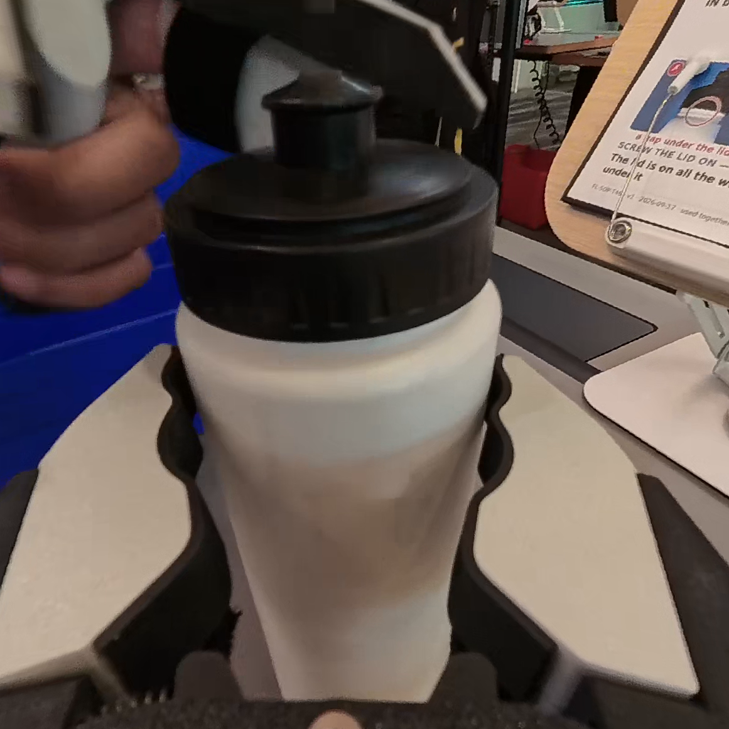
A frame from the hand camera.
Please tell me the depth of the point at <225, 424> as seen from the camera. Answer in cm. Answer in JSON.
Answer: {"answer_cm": 10.1}
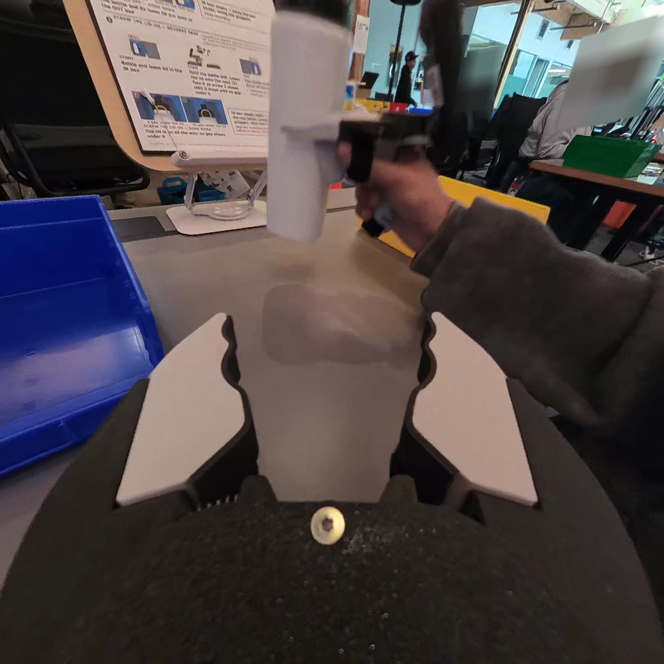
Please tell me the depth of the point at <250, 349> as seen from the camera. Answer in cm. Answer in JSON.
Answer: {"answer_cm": 30.4}
